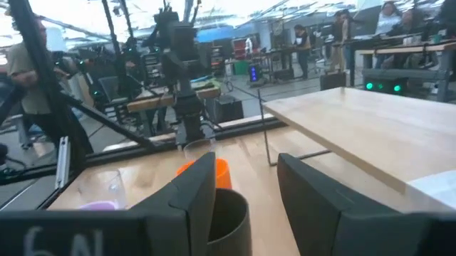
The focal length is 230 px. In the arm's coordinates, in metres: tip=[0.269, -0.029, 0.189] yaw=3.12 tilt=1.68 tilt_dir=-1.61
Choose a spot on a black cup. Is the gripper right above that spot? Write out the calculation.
Black cup: at (228, 212)
Going straight down, the gripper lands: below the picture
Gap right in the picture ≈ -0.026 m
Gap up in the picture ≈ 0.103 m
Picture right, in the arm's axes = (cos(yaw), sin(yaw)) = (cos(3.12), sin(3.12)) = (-1.000, 0.022)
Picture up, in the arm's axes = (-sin(yaw), cos(yaw)) = (-0.022, -1.000)
Move = gap right × picture right + gap up × picture up = -0.026 × (-1.000, 0.022) + 0.103 × (-0.022, -1.000) = (0.024, -0.104) m
Goal = tip + move = (0.269, -0.029) + (0.024, -0.104) = (0.293, -0.133) m
Distance to move = √(0.024² + (-0.104)²) = 0.107 m
Lined up (within 0.02 m)? 0.107 ≥ 0.02, so no
